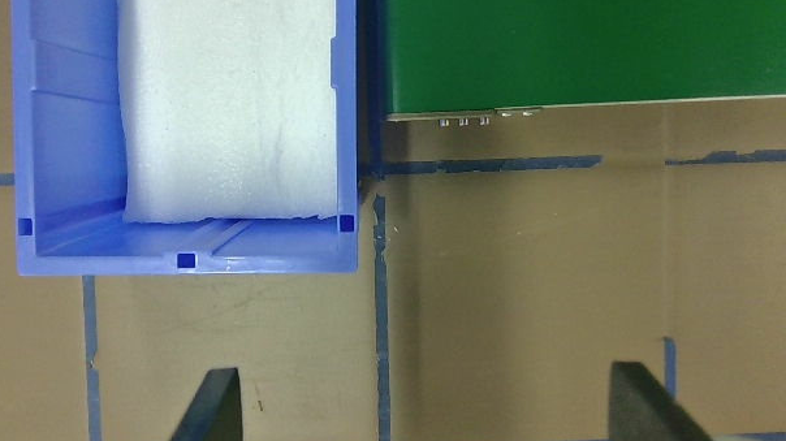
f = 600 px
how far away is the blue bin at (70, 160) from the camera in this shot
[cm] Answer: 39.6 centimeters
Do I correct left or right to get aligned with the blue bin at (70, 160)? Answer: left
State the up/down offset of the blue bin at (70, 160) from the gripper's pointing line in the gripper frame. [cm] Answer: up: 3.2 centimeters
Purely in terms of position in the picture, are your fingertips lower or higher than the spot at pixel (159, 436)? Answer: higher
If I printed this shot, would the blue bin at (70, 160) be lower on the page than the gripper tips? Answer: no
